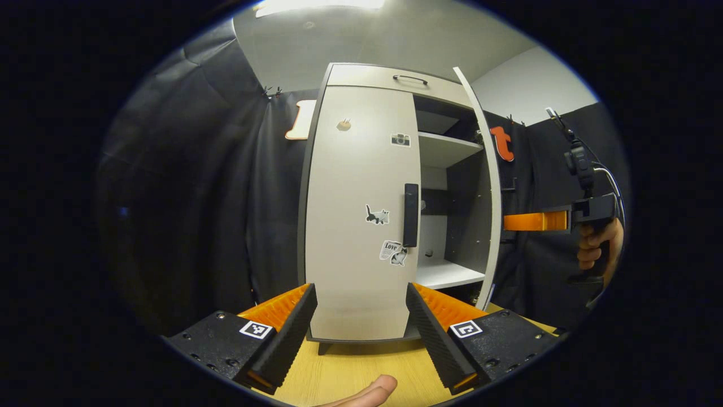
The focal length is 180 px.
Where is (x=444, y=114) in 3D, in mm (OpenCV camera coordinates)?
(288, -363, 503)

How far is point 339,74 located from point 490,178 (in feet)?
1.83

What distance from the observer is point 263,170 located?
2.548ft

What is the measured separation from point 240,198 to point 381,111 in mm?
711

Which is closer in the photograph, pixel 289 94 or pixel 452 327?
pixel 452 327

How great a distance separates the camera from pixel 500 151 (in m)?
0.70

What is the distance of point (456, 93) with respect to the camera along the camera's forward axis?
1.375 feet

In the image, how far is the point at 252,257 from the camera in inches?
29.29

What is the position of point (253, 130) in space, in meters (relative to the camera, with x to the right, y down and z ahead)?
(-0.554, -0.441, 0.732)

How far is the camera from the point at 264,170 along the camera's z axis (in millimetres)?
777

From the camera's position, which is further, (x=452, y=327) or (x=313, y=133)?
(x=313, y=133)

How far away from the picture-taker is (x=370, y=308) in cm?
36.7

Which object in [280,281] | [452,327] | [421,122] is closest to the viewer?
[452,327]

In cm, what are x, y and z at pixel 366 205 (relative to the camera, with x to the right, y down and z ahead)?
(1.2, -0.3, 37.4)

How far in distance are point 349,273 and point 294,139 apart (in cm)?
74.0

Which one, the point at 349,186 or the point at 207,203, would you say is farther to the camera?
the point at 207,203

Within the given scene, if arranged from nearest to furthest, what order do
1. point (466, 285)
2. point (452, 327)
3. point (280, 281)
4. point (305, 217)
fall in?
point (452, 327)
point (305, 217)
point (466, 285)
point (280, 281)

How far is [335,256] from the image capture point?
14.25 inches

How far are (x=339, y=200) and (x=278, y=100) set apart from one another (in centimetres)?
94.3

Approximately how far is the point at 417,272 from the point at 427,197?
1.077 feet

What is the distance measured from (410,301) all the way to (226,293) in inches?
31.05

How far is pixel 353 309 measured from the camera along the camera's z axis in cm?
36.3

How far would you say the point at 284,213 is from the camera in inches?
30.59
